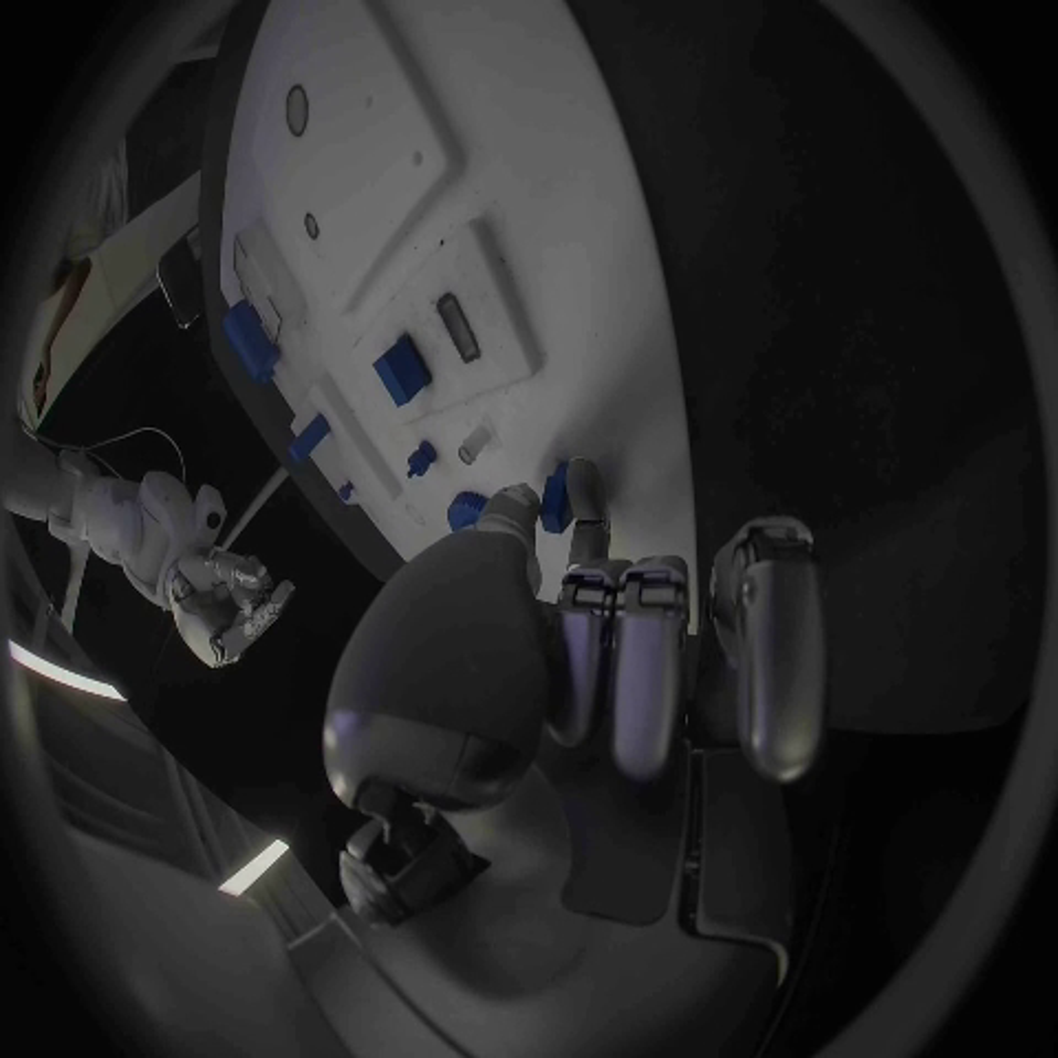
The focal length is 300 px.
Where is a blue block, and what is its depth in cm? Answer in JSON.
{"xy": [402, 369], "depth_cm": 12.6}
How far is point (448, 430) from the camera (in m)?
0.176
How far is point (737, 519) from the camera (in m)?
0.121
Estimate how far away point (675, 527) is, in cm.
13.8
